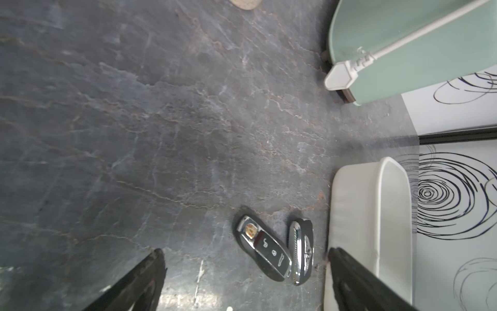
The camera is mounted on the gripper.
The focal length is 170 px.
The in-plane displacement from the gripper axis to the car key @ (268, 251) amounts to 2cm right and 5cm down.
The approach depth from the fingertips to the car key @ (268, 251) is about 4cm.
